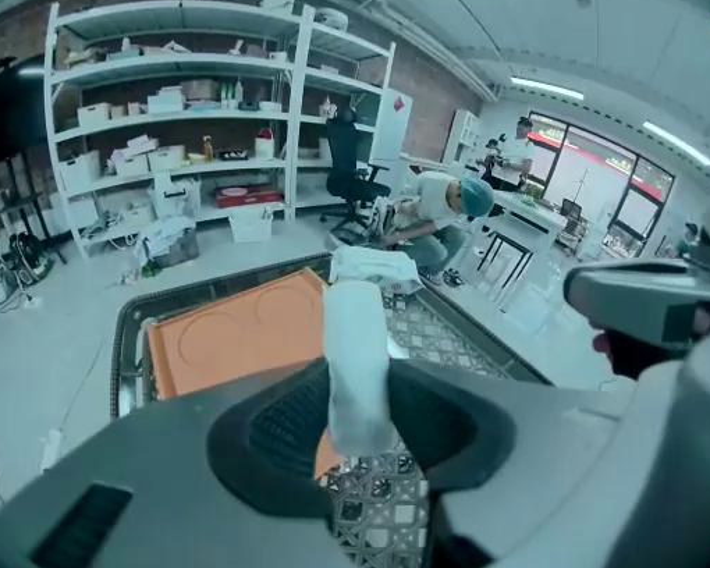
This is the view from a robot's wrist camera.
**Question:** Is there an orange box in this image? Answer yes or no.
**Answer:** Yes

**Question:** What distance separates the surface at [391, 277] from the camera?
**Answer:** Approx. 0.42 m

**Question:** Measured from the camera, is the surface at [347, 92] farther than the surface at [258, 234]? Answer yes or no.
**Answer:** Yes

